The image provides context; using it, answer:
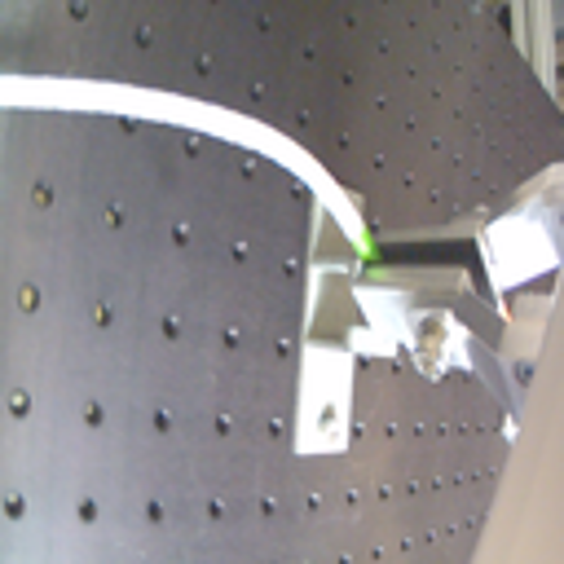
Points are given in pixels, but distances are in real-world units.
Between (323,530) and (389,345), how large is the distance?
0.071 m

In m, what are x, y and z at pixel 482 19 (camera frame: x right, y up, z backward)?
(0.148, 0.146, -0.302)

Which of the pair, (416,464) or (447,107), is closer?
(416,464)

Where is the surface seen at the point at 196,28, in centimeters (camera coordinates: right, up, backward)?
(-3.1, 7.2, -16.4)

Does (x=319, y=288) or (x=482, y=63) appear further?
(x=482, y=63)

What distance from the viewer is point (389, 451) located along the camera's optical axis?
22.8 centimetres

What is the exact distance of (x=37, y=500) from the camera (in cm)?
12.8

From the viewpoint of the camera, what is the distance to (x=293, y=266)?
19.2 cm

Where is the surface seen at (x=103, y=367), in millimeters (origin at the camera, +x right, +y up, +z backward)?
(-56, -20, -143)

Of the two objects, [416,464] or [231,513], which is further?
[416,464]

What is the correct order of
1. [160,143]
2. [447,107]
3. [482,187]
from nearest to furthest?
[160,143] → [447,107] → [482,187]

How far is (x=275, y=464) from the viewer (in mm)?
184

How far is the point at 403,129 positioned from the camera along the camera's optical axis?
237mm

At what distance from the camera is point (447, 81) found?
0.267 metres

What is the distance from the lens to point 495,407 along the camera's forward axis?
30.1 centimetres

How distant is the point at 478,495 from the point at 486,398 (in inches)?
1.97

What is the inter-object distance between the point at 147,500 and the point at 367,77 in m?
0.175

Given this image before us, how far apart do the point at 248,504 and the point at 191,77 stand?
12.4 cm

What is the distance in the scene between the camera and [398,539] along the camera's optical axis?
23.3 centimetres

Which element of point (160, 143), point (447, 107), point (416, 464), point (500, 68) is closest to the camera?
point (160, 143)

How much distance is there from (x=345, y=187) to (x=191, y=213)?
0.258 ft

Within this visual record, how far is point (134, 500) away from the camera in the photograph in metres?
0.148

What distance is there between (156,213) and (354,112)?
10.7 cm
